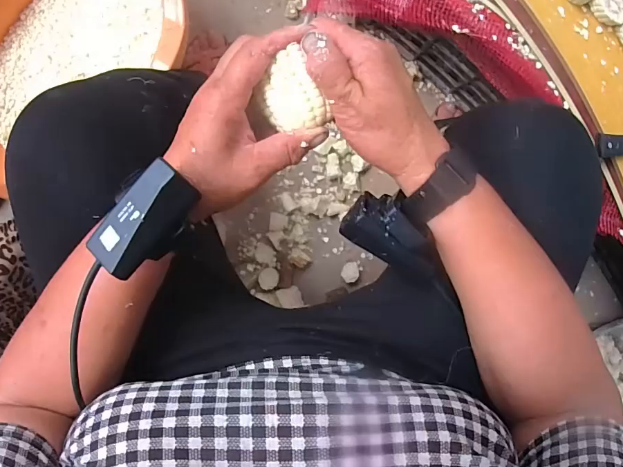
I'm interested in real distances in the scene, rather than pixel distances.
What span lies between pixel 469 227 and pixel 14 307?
0.423m

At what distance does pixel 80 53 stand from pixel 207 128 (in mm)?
643

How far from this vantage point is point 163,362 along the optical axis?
306 mm

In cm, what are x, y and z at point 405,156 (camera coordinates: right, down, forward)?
(5.9, -4.9, 25.7)

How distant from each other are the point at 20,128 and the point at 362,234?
0.913ft

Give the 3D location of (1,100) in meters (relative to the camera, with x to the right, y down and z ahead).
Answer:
(-0.603, -0.303, 0.660)

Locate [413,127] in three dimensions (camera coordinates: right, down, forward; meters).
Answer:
(0.063, -0.066, 0.250)

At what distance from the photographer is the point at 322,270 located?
0.772 metres

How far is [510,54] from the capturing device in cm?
48.3

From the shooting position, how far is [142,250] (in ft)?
0.741

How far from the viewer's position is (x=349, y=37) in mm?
246

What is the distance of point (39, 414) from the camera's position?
0.750 ft

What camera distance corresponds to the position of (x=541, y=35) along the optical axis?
465 mm

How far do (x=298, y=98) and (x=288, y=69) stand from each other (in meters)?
0.020

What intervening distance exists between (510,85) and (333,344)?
450 millimetres

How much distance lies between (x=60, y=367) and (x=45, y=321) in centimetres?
3.5

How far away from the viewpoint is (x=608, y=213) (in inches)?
20.66

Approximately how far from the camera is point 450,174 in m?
0.255

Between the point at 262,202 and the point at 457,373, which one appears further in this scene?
the point at 262,202
